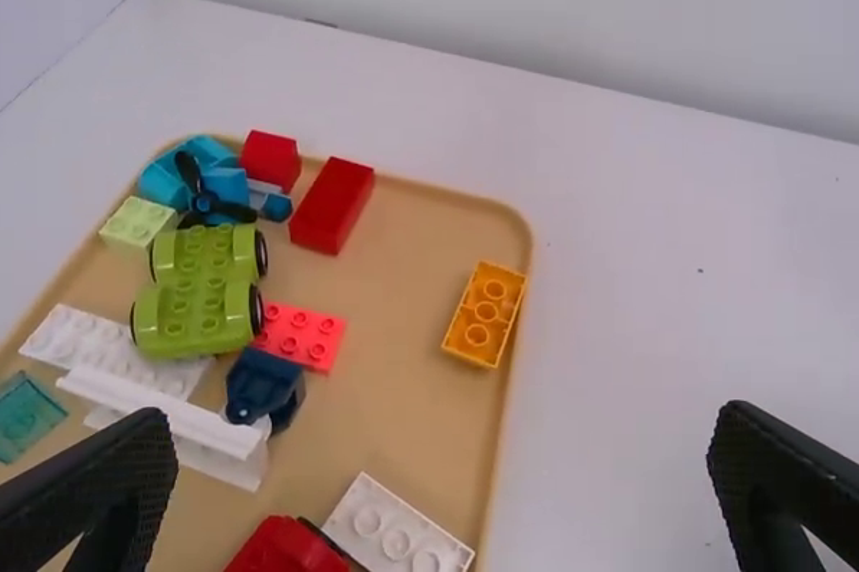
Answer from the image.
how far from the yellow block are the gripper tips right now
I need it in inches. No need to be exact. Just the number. 9
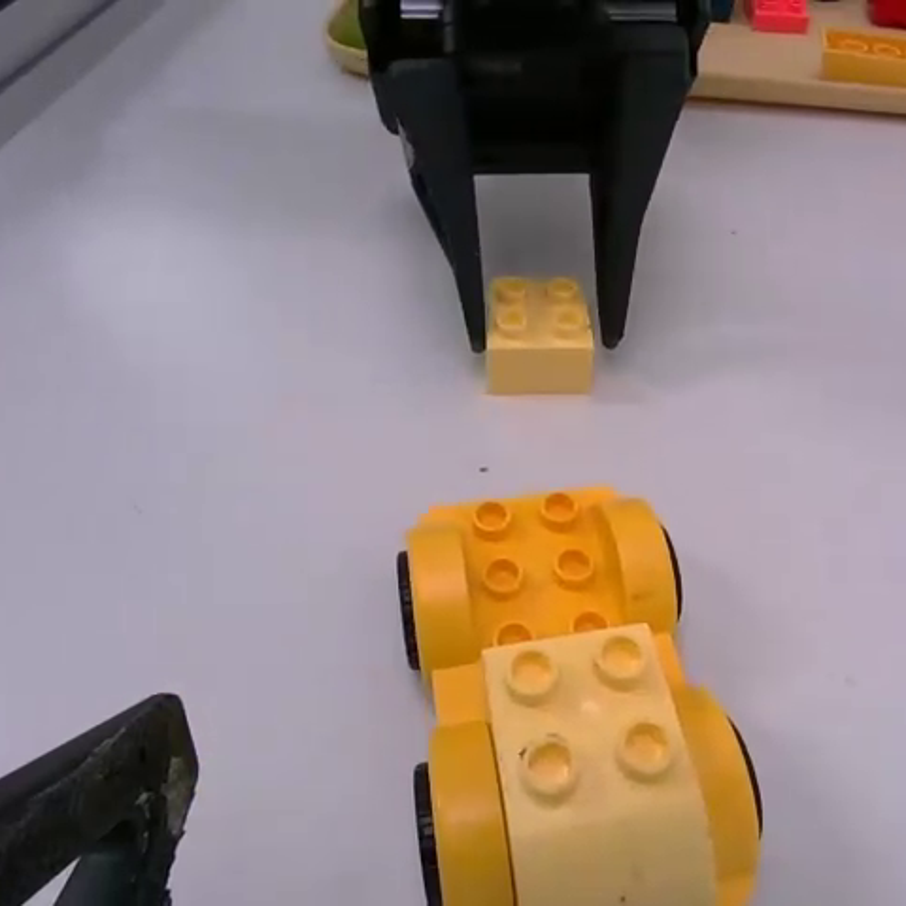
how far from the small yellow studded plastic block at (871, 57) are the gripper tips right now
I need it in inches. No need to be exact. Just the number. 15
